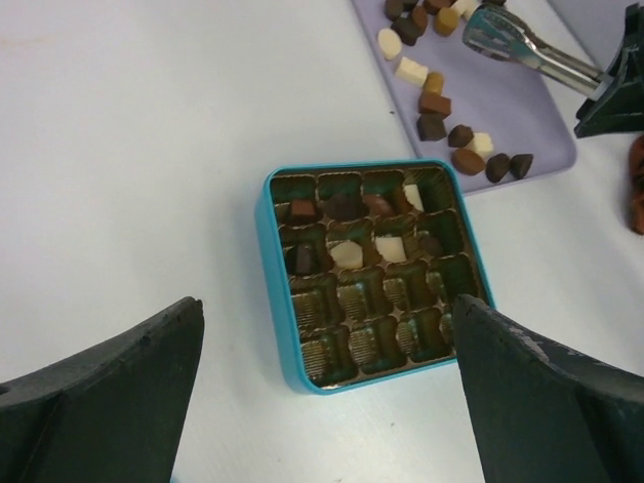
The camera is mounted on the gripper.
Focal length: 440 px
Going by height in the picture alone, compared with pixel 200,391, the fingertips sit higher.
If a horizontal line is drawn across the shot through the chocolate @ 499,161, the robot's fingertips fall below it.
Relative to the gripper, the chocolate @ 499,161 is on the right.
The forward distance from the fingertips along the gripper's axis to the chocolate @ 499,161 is 30.5 cm.
